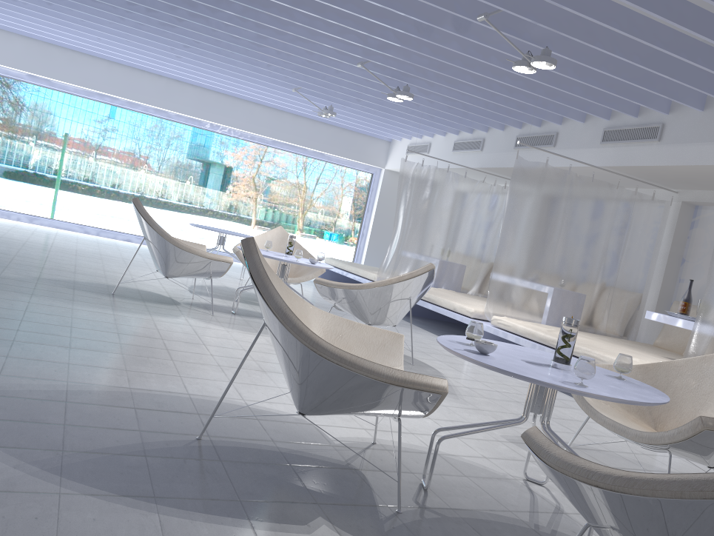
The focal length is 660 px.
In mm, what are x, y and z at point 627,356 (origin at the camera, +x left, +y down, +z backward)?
(-1007, 329, -2449)

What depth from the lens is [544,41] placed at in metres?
4.76

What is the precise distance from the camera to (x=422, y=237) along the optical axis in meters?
8.17

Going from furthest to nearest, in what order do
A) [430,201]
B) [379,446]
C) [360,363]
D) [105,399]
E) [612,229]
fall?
[430,201], [612,229], [379,446], [105,399], [360,363]

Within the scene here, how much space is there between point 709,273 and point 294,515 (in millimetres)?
3240

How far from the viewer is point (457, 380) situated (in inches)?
181

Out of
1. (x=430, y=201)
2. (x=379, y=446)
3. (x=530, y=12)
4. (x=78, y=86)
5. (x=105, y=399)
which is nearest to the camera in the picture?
(x=105, y=399)

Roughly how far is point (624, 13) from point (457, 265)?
4.62 metres

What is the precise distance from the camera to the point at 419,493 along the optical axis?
91.9 inches

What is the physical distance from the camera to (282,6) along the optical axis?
17.7 ft

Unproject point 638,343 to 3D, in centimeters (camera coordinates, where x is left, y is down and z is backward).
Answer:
(-271, 72, -635)

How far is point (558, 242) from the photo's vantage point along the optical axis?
6266 mm

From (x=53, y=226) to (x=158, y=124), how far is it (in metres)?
2.81

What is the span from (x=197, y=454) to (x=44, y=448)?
481mm

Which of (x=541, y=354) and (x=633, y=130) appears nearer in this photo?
(x=541, y=354)

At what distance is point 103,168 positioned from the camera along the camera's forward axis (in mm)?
10900

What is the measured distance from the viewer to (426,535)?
200 cm

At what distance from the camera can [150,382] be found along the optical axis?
9.64 feet

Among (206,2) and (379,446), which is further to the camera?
(206,2)

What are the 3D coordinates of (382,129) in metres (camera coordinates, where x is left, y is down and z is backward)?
(-0.40, -2.11, -10.04)

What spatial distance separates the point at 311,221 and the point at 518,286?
6818 mm

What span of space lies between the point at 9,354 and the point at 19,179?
28.5ft

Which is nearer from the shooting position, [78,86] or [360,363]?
[360,363]
